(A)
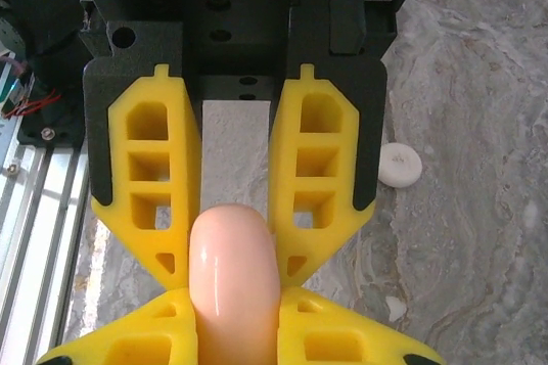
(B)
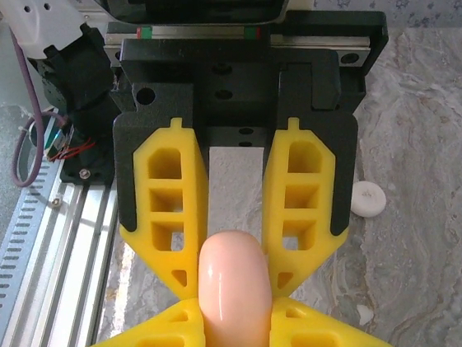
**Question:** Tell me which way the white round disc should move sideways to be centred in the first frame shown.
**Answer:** left

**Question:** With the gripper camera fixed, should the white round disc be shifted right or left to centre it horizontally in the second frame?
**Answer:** left

